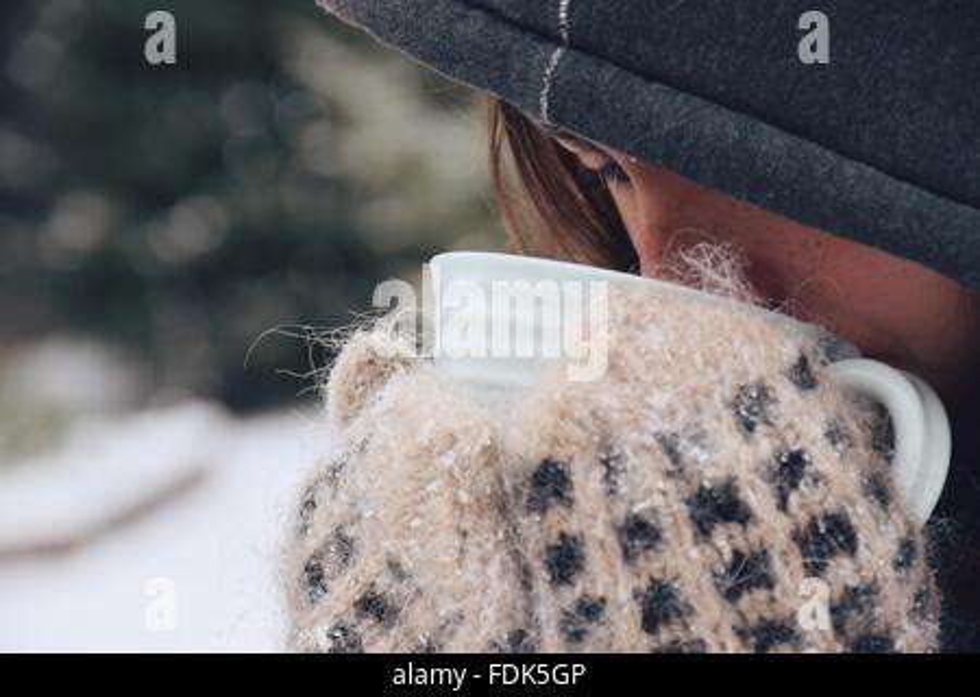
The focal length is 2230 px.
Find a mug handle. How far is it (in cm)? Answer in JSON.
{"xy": [909, 430], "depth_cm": 53.3}
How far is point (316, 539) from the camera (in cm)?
55.0
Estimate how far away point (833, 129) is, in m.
0.54
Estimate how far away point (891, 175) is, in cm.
53.8
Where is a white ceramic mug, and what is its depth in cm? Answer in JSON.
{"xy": [539, 327], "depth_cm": 54.2}
